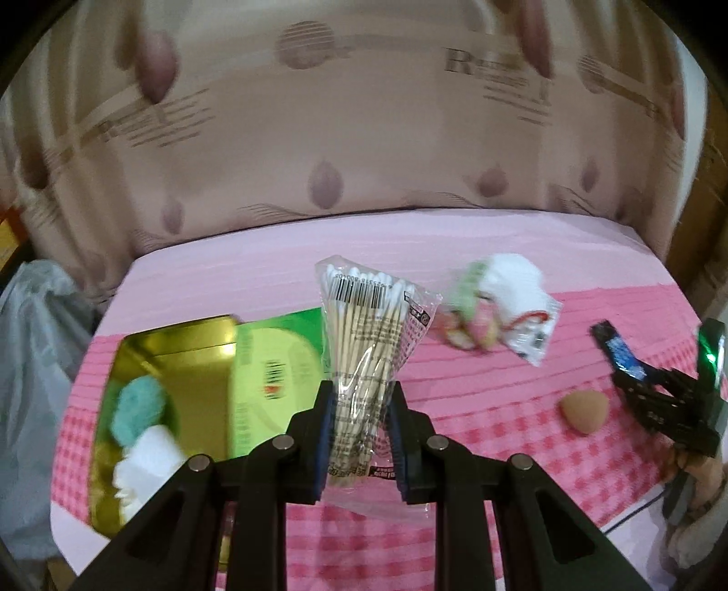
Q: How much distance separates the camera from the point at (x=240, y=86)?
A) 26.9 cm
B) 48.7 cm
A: A)
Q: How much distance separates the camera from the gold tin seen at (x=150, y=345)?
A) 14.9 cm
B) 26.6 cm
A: B)
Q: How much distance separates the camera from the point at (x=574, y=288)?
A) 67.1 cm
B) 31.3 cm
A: B)
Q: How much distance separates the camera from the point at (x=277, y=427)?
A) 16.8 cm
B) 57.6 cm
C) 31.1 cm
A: A)
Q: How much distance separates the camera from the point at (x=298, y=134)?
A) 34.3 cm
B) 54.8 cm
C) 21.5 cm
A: A)
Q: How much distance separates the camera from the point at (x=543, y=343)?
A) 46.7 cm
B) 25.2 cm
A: B)
